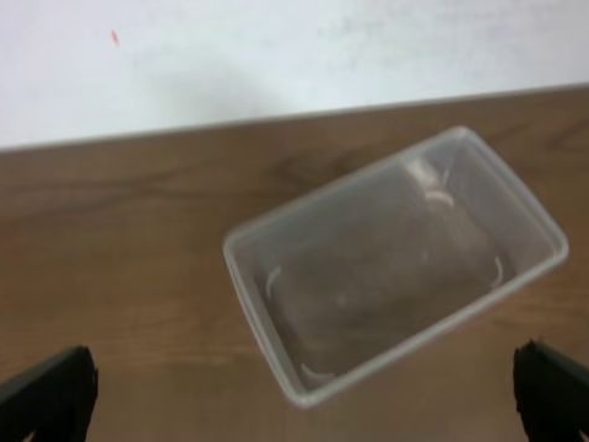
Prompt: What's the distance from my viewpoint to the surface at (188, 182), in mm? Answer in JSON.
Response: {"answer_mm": 582}

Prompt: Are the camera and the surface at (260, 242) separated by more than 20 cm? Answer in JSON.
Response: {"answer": true}

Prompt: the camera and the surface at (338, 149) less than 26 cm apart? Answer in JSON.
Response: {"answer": false}

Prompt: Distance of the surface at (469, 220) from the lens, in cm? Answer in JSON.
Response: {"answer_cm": 50.8}

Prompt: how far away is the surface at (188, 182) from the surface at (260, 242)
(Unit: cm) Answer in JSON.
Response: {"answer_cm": 18.5}

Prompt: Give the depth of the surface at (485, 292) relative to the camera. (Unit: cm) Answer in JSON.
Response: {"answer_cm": 46.2}

